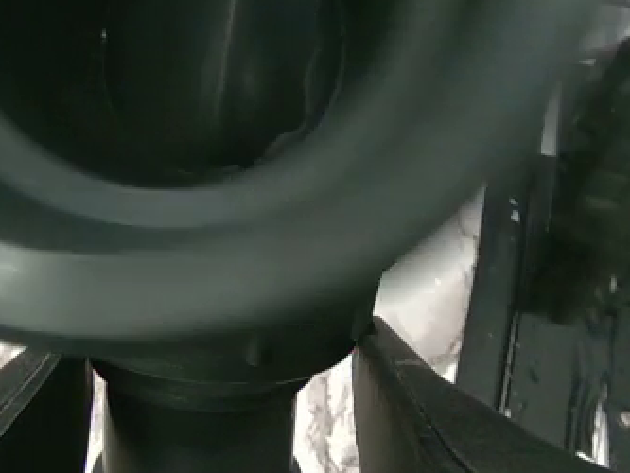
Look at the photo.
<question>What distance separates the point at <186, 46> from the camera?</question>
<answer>about 10.3 centimetres</answer>
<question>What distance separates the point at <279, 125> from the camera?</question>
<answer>about 10.3 centimetres</answer>
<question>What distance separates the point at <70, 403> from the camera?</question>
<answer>about 12.0 centimetres</answer>
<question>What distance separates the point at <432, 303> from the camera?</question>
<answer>about 53.1 centimetres</answer>
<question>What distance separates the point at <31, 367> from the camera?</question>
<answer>about 11.1 centimetres</answer>
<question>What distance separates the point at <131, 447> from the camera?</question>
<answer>about 12.6 centimetres</answer>
